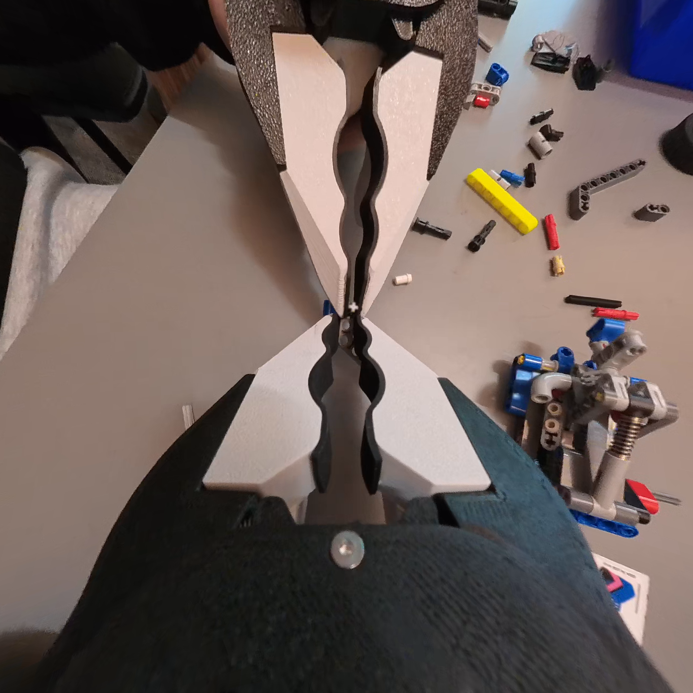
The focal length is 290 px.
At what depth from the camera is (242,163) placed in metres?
0.198

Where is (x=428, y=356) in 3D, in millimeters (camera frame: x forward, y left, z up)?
(169, -48, -6)

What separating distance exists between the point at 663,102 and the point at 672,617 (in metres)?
0.337

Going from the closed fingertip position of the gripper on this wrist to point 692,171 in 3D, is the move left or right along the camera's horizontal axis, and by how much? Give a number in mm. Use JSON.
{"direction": "right", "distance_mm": 240}

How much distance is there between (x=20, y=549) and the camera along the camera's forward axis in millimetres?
140

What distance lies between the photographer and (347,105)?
109 mm

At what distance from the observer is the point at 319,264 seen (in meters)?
0.129

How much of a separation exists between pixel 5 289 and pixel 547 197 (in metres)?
0.391

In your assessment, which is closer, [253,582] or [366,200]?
[253,582]

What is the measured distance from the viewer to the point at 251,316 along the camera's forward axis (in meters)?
0.172

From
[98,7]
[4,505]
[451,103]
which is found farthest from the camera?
[98,7]

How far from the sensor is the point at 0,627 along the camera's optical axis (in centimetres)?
13.2

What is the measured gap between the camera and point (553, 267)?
182 mm

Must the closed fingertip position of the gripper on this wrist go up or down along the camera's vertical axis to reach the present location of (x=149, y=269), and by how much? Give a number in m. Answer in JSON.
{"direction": "up", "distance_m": 0.032}

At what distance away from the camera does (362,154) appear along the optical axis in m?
0.203

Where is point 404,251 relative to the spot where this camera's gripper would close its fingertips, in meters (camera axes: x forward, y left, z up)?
(0.033, -0.037, 0.046)

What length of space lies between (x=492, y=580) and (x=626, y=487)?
14.4 cm

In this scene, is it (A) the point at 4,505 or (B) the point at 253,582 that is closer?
(B) the point at 253,582

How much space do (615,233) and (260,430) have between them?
0.251 meters

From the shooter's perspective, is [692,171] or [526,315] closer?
[526,315]

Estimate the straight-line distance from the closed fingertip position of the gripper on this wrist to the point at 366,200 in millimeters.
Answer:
56

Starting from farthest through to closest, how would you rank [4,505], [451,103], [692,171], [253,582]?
[692,171]
[4,505]
[451,103]
[253,582]

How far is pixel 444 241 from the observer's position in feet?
0.616

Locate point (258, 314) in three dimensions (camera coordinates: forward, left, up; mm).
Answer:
(173, 52, 19)

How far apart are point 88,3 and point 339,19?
7.48 inches

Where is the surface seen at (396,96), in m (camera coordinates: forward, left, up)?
(0.111, -0.019, 0.095)
